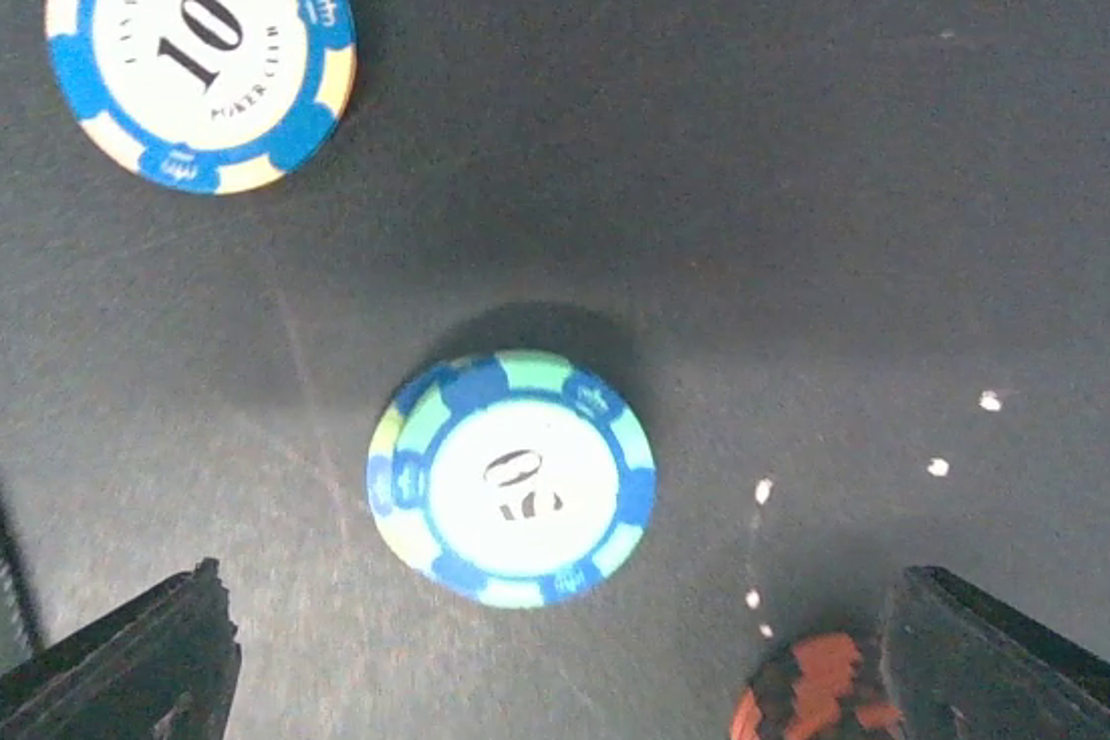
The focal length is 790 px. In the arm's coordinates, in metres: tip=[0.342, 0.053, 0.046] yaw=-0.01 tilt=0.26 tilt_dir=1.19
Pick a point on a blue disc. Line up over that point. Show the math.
Blue disc: at (202, 31)
Going straight down, the gripper lands at: (542, 526)
Offset right in the image: about -0.045 m
Offset up in the image: about 0.071 m
Image right, in the arm's axes = (cos(yaw), sin(yaw)) = (cos(-0.01), sin(-0.01)) = (1.000, -0.010)
Image up, in the arm's axes = (-sin(yaw), cos(yaw)) = (0.010, 1.000)
Move = offset right * image right + offset up * image up = -0.045 * (1.000, -0.010) + 0.071 * (0.010, 1.000) = (-0.044, 0.071) m
Target = tip + move = (0.342, 0.053) + (-0.044, 0.071) = (0.298, 0.124) m
Distance to move = sqrt((-0.044)^2 + 0.071^2) = 0.084 m
Lined up before the move (within 0.02 m)? 0.084 >= 0.02, so no
